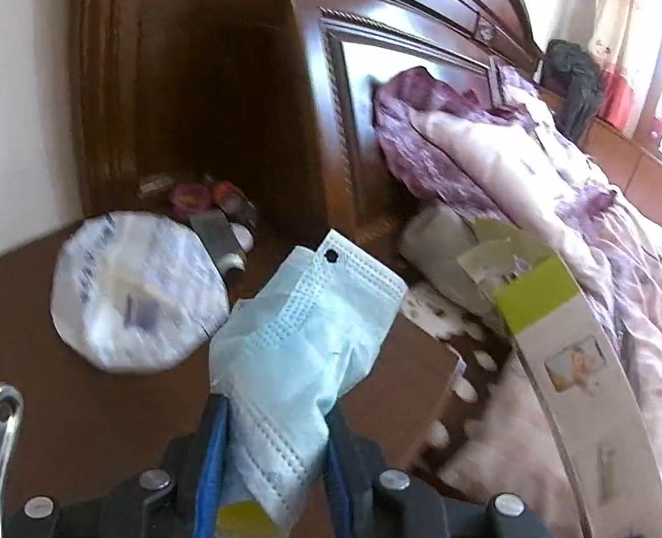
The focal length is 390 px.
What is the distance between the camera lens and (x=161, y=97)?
13.77 inches

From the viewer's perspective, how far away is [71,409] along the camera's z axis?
0.201 metres

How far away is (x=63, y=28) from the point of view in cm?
23.8

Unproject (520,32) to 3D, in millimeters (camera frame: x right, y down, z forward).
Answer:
(778, -923, 1161)

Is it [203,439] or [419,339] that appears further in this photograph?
[419,339]

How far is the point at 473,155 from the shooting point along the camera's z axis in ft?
1.514

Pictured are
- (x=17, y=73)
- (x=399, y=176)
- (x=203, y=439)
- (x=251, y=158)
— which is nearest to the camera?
(x=203, y=439)

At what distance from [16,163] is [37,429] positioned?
26.0 centimetres

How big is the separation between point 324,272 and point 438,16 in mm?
787

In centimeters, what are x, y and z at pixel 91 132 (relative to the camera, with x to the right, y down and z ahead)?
(-22.1, -13.7, 29.8)

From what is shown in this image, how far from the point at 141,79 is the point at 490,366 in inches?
19.47

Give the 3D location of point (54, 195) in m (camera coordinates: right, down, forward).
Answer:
(-0.288, -0.087, 0.326)

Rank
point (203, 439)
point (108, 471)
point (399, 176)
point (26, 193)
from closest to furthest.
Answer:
point (203, 439) → point (108, 471) → point (26, 193) → point (399, 176)

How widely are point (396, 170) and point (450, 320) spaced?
196 millimetres

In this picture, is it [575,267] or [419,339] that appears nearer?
[419,339]

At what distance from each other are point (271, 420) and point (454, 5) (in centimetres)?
93.2

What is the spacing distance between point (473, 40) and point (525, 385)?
92.8 cm

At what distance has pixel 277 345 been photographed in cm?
11.3

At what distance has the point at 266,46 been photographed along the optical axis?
1.110ft

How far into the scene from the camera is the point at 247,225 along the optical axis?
0.408 m

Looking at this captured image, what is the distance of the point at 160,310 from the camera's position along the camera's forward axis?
0.259 m

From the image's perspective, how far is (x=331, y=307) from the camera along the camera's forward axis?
132 mm

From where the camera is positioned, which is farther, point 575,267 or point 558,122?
point 558,122
